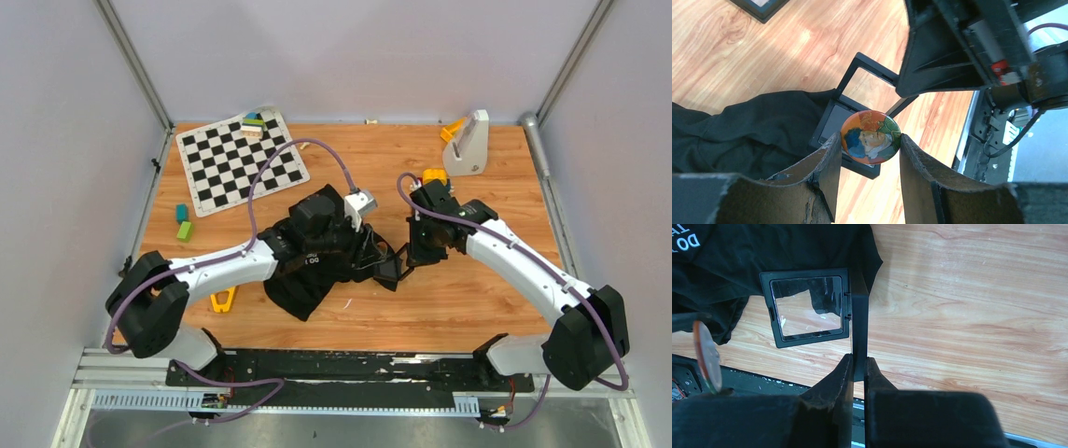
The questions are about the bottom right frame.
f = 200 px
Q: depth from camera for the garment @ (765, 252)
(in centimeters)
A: 21.4 centimeters
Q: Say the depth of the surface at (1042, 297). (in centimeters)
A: 19.8 centimeters
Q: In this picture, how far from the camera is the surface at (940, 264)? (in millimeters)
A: 203 millimeters
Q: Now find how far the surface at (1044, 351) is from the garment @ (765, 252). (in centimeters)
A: 32.9 centimeters
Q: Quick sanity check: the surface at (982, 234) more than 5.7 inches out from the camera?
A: Yes
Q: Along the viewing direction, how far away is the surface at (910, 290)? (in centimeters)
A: 22.3 centimeters
